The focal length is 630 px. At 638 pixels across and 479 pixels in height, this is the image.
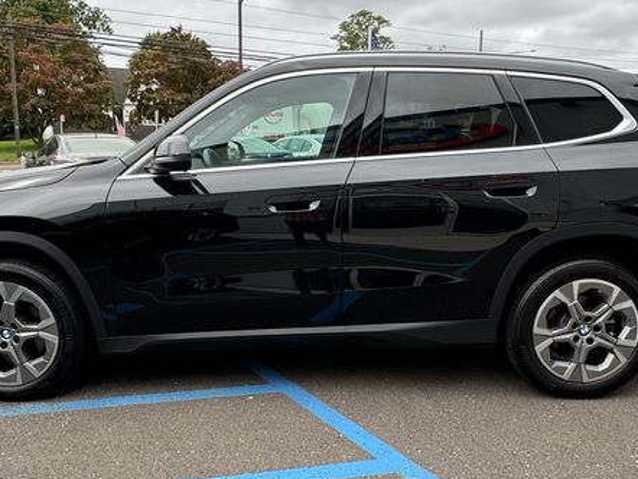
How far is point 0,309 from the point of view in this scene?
3303 millimetres

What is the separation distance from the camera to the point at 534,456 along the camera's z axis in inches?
114

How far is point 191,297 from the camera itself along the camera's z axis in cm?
329

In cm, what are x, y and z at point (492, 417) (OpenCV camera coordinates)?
(90, 93, 328)

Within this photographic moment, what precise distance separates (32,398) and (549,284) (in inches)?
113

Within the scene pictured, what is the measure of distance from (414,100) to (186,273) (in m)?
1.52

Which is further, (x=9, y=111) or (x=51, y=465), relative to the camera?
(x=9, y=111)

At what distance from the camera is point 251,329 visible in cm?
337

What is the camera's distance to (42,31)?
38.0 meters

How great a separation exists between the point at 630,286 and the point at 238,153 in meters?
2.21

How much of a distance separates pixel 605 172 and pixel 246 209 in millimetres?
1896

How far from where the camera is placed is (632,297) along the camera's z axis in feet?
11.2

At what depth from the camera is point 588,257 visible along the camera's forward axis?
11.3 ft

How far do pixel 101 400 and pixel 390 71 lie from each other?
2400mm

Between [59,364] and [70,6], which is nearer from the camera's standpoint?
[59,364]

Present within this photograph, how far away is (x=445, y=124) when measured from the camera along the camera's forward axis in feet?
11.2

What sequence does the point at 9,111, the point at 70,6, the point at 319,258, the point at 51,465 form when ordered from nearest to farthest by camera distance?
the point at 51,465
the point at 319,258
the point at 9,111
the point at 70,6

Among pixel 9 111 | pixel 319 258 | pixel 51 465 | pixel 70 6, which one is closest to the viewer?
pixel 51 465

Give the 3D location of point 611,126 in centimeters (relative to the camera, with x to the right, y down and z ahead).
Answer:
(158, -61, 346)

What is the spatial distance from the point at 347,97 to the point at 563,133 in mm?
1185

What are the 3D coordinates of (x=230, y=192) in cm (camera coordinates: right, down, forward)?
(-46, -24, 323)

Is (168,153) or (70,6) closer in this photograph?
(168,153)

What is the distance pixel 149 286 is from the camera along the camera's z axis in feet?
10.7
